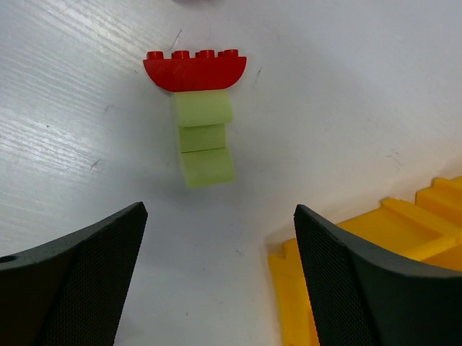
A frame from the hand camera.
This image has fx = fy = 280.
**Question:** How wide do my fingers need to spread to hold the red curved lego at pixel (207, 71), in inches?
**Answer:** 0.8

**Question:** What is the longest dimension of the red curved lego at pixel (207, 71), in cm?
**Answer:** 6.0

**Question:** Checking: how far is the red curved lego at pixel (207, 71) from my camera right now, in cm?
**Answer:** 17.1

